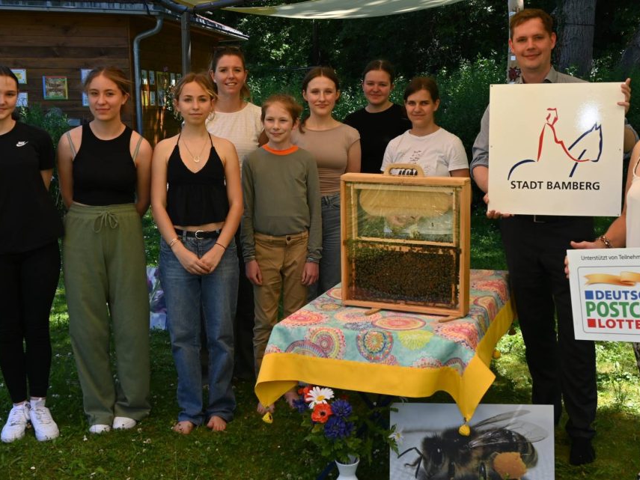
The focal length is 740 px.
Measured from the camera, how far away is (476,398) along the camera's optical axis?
9.05 feet

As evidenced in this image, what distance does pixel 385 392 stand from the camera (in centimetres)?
285

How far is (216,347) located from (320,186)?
105 cm

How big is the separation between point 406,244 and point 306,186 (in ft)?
3.39

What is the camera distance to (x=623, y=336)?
2.68 metres

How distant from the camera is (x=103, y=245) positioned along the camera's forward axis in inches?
153

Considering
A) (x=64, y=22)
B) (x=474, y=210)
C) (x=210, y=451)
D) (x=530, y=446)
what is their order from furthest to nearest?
(x=64, y=22)
(x=474, y=210)
(x=210, y=451)
(x=530, y=446)

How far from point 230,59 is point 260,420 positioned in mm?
2044

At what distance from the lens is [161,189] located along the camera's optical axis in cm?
384

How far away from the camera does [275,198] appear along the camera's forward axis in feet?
13.0

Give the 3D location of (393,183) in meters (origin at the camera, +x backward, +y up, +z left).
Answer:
(-3.08, 0.23, -0.31)

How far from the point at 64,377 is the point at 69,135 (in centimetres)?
190

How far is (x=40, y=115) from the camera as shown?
11.7m

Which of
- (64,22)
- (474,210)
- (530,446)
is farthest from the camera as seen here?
(64,22)

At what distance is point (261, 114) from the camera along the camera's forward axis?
4.20 meters

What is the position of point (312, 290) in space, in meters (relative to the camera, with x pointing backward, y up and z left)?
(-4.20, -0.28, 0.04)

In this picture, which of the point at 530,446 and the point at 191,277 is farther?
the point at 191,277

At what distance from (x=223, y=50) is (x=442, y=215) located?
1867 mm

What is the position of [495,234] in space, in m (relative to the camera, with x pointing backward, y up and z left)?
(-9.42, 0.08, -2.26)

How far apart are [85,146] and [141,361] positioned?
1.19 metres

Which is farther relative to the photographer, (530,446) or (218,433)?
(218,433)

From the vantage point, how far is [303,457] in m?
3.69

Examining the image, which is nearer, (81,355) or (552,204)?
(552,204)
